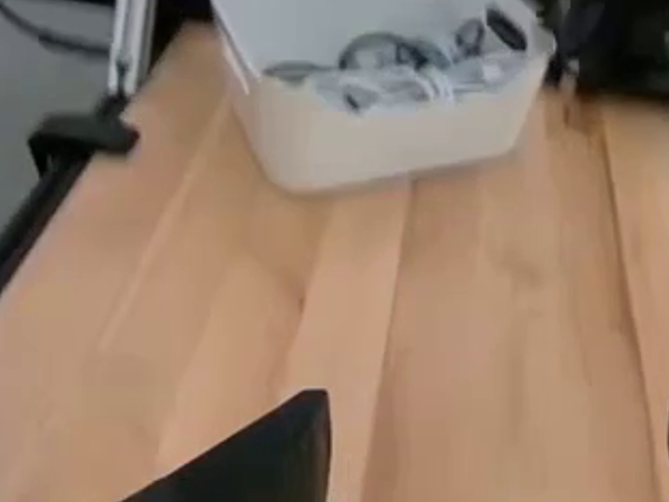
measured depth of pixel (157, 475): 0.309 m
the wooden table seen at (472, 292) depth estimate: 0.389 m
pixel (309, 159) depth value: 0.420 m
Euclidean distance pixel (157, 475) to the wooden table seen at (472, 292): 0.189 m
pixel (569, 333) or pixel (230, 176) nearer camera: Pixel (569, 333)
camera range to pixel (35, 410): 0.332 m
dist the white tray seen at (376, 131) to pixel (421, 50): 0.090 m
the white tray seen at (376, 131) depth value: 0.413 m
